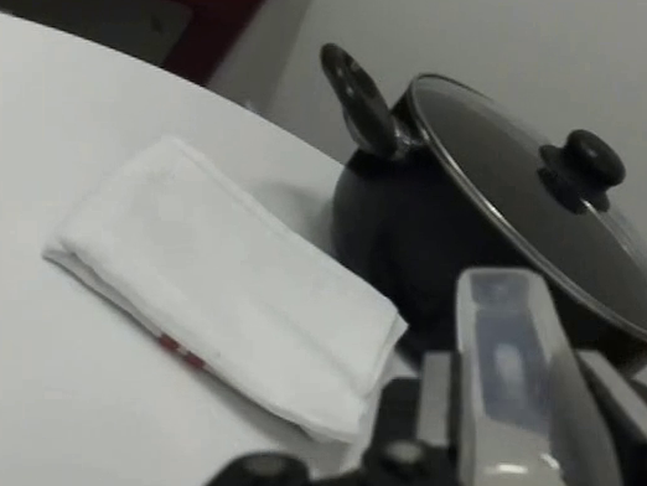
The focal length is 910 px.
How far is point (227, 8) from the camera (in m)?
1.17
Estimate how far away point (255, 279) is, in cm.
47.1
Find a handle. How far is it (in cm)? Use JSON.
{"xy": [365, 107], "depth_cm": 51.0}
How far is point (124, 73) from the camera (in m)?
0.57
